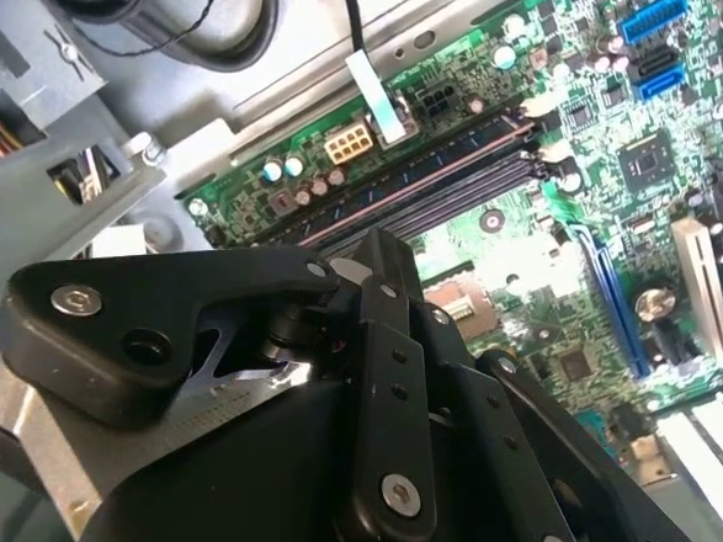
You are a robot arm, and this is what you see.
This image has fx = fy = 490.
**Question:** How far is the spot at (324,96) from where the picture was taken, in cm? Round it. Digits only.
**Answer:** 21

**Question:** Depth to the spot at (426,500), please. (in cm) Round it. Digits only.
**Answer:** 6

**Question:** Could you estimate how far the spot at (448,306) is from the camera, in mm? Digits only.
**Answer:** 253

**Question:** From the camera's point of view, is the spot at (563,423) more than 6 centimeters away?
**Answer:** yep

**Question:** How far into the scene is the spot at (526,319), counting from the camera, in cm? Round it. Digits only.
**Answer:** 26

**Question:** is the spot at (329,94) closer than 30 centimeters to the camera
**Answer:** yep

